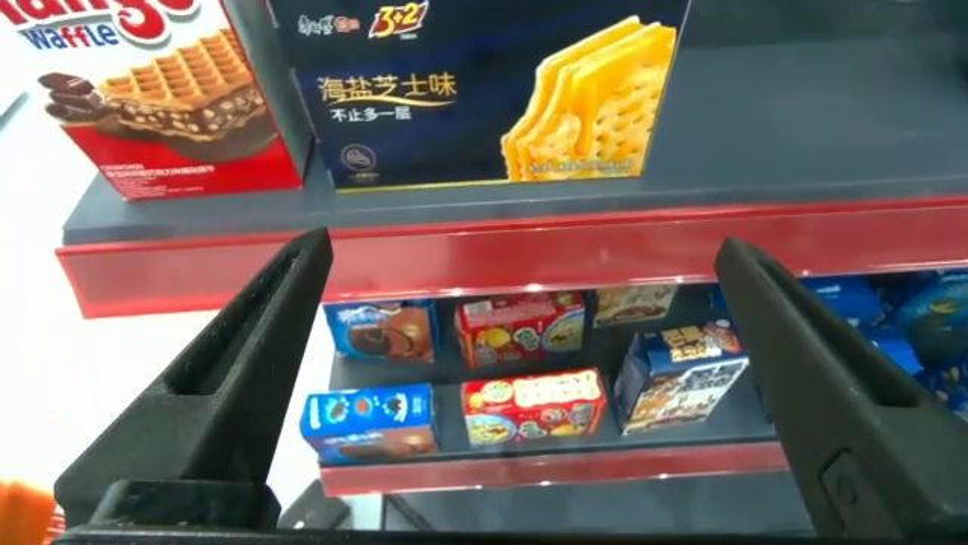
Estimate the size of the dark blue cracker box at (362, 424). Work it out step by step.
True size: about 12.6 cm
Edge pixels: (301, 430), (432, 419)
Apparent size = sqrt((432 - 301)^2 + (430 - 419)^2) = 131 px
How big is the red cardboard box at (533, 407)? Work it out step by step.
True size: about 13.4 cm
Edge pixels: (465, 415), (605, 399)
Apparent size = sqrt((605 - 465)^2 + (415 - 399)^2) = 141 px
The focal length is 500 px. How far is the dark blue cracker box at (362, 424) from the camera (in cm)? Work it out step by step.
Depth = focal length * true size / apparent size = 500 * 12.6 / 131 = 48.1 cm
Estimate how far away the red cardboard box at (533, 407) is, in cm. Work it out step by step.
Depth = focal length * true size / apparent size = 500 * 13.4 / 141 = 47.5 cm
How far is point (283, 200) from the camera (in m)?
0.23
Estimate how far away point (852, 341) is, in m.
0.09
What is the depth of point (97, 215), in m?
0.23
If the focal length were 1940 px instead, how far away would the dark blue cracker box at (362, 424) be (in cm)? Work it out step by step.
Depth = focal length * true size / apparent size = 1940 * 12.6 / 131 = 186.6 cm
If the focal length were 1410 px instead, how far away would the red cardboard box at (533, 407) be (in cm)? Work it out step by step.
Depth = focal length * true size / apparent size = 1410 * 13.4 / 141 = 134.0 cm
